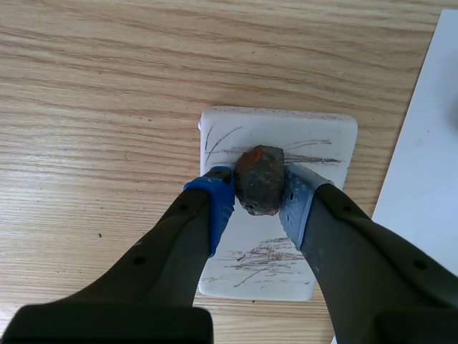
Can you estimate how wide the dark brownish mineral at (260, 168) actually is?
2.2 cm.
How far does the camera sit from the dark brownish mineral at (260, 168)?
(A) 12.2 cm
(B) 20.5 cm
(A)
